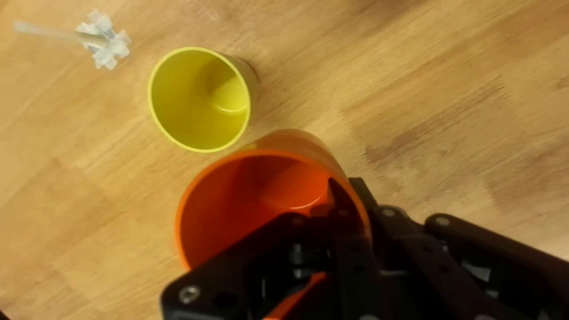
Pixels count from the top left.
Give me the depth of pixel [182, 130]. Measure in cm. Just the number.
26.4
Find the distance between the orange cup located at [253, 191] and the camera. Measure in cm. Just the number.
20.8
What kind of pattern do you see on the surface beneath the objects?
The surface has a light brown wood-grain pattern with some darker streaks.
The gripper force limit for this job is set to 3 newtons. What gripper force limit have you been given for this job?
The gripper force limit is 3 newtons.
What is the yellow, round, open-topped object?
It is a yellow cup.
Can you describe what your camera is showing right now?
I'm looking down at a wooden surface with a yellow cup and a larger orange cup on or above it. My black gripper is at the bottom of the view, overlapping the orange cup. Near the top left there is a small whitish, translucent object with a jagged outline and a pale stick-like part.
